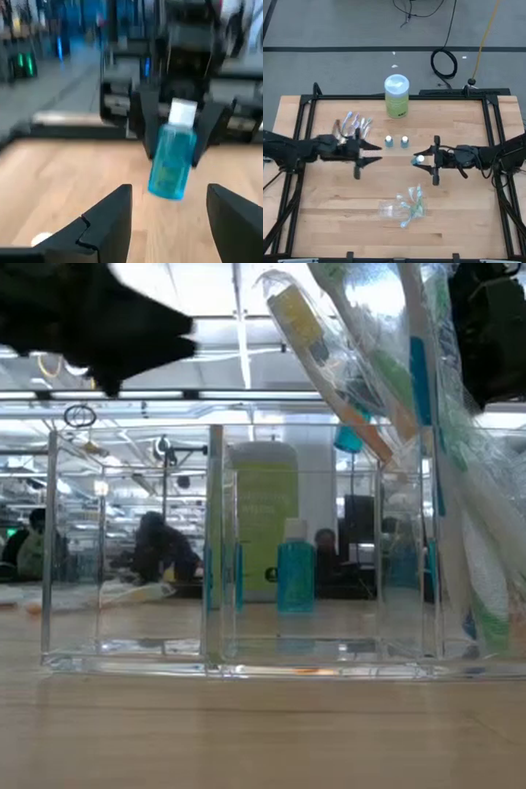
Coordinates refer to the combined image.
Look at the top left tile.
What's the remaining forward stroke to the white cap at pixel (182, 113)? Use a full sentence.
The axial distance from the jaws to the white cap at pixel (182, 113) is 5.2 inches.
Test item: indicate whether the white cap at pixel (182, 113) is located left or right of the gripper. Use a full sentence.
To center on the white cap at pixel (182, 113), the arm must translate right.
